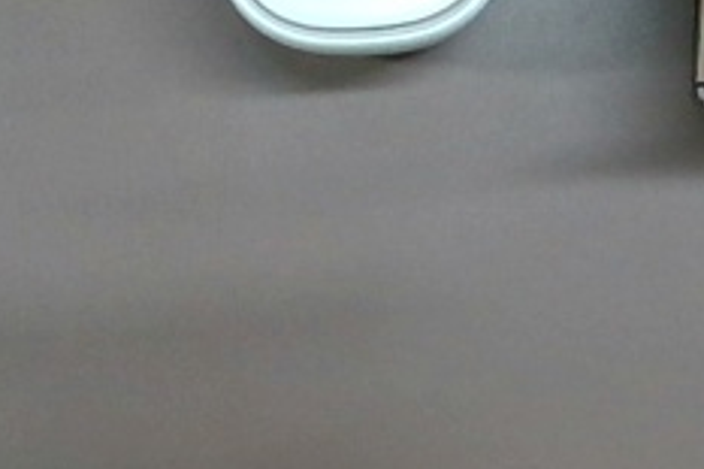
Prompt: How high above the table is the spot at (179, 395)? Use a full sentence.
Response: The spot at (179, 395) is 0.0 cm above the table.

